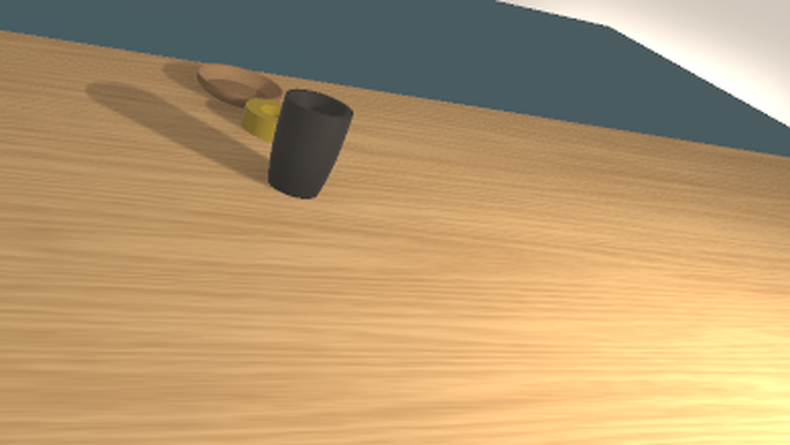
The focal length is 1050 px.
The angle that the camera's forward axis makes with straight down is 68 degrees.
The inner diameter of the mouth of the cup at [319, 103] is 4.8cm.
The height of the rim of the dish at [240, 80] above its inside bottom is 1.3cm.
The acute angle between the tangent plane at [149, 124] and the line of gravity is 90 degrees.
